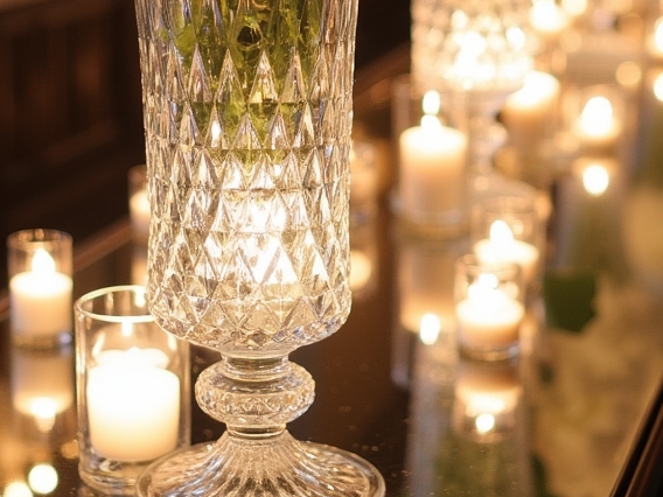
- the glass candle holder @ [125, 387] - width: 0.2 feet.
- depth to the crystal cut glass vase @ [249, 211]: 3.9 feet.
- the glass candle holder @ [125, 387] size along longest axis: 0.4 feet.
